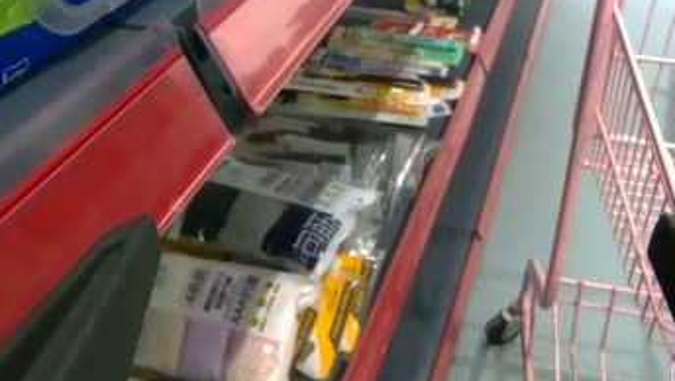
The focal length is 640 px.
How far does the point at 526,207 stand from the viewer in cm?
152.6

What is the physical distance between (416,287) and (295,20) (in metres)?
0.95

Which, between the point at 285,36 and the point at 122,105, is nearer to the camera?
the point at 122,105

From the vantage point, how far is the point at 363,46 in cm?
115.1

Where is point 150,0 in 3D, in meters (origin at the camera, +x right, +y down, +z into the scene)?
(-0.067, -0.067, 0.244)

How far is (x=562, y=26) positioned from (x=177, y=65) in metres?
2.19

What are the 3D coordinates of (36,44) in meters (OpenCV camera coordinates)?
(-0.092, -0.044, 0.208)

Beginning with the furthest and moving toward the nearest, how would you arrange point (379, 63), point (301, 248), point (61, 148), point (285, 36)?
point (379, 63)
point (301, 248)
point (285, 36)
point (61, 148)

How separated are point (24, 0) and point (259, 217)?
1.533ft

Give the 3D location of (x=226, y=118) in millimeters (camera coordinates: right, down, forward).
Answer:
(-40, -25, 245)

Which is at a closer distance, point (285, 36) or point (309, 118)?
point (285, 36)

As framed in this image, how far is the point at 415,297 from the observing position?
117.2cm

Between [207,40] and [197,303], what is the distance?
0.41 metres

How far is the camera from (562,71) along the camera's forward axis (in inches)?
78.00

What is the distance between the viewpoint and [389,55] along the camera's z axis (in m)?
1.12

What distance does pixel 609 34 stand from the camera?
0.72 m

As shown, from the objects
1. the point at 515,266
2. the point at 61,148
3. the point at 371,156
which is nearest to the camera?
the point at 61,148

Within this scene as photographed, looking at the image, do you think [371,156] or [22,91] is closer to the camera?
[22,91]

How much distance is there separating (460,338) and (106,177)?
113.2cm

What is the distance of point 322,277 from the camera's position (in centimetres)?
62.9

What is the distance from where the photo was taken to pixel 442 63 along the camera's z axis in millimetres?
1095

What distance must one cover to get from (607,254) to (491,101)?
1.557 feet

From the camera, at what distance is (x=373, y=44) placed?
1149 mm
